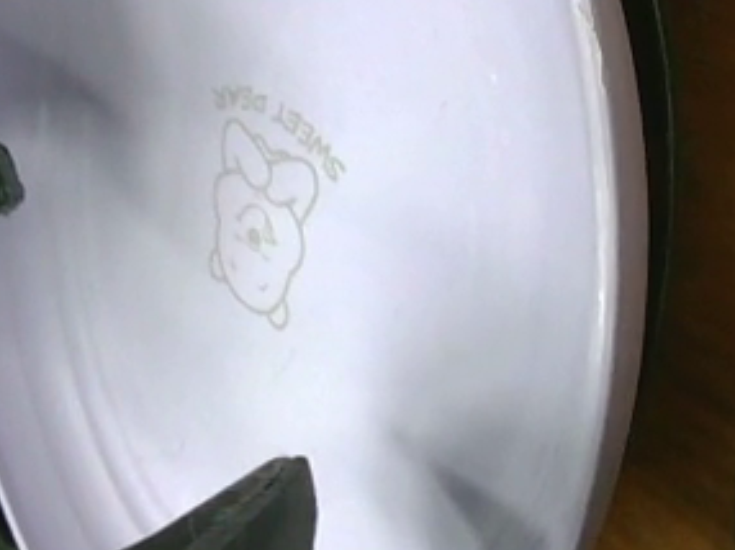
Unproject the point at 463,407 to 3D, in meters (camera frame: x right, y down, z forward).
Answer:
(0.016, 0.022, 0.168)

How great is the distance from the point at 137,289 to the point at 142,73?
0.153 feet

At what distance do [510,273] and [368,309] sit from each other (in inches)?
1.43

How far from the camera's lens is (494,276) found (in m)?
0.158

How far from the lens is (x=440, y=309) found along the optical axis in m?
0.171

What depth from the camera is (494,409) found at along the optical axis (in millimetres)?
161

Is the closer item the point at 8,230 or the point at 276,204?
the point at 276,204

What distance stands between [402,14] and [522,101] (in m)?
0.029

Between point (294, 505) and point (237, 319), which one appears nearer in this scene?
point (294, 505)

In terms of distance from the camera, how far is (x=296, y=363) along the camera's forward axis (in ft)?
0.654

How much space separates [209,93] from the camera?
20.6cm

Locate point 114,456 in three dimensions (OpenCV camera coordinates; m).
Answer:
(-0.058, 0.042, 0.242)

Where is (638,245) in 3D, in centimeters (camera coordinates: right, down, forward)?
(3.4, -0.4, 12.5)

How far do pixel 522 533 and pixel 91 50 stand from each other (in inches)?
5.56

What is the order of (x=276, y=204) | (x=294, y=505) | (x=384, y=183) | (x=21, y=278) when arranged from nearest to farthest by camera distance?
(x=294, y=505) < (x=384, y=183) < (x=276, y=204) < (x=21, y=278)

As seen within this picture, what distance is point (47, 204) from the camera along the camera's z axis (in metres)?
0.248

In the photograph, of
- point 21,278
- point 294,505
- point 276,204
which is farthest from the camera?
point 21,278

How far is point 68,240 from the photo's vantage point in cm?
24.7

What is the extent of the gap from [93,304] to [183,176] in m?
0.047

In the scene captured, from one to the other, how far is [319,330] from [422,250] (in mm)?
32

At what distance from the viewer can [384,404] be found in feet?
0.604

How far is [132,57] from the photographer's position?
221 mm

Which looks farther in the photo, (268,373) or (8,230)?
(8,230)
